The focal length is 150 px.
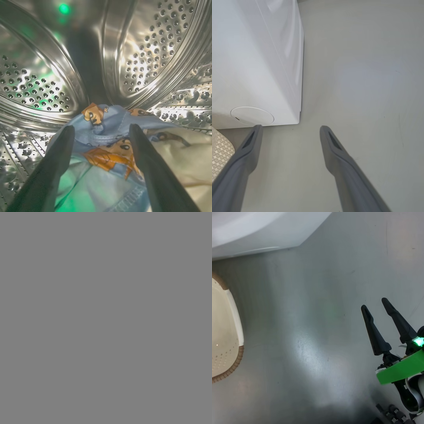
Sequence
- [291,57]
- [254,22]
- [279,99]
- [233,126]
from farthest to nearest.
[233,126] > [291,57] > [279,99] > [254,22]

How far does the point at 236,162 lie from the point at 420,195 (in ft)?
1.129

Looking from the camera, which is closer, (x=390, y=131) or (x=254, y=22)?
(x=254, y=22)

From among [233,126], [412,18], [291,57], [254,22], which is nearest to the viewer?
[254,22]

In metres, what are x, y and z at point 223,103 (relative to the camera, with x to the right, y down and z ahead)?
(-0.199, -0.006, 0.273)

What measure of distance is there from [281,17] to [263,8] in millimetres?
98

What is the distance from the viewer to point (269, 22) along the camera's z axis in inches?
8.31

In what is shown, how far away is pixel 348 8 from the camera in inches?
24.75

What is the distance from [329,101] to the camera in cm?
41.7

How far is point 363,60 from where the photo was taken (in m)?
0.470

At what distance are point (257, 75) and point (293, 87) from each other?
12.9 centimetres

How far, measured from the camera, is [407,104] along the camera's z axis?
15.11 inches

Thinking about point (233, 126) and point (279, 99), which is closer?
point (279, 99)

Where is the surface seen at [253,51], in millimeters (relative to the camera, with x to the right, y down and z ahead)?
(-82, -71, 174)

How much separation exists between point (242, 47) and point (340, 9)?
1.993 feet

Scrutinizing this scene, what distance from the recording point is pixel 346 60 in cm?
48.5

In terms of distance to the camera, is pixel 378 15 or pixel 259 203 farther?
pixel 378 15

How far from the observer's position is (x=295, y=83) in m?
0.358

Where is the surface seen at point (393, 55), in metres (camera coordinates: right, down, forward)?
(0.214, -0.148, 0.464)

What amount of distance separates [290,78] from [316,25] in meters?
0.400

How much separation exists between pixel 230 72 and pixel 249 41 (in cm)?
7.1

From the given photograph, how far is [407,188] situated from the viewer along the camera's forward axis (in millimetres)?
298

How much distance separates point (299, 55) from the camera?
1.495 ft
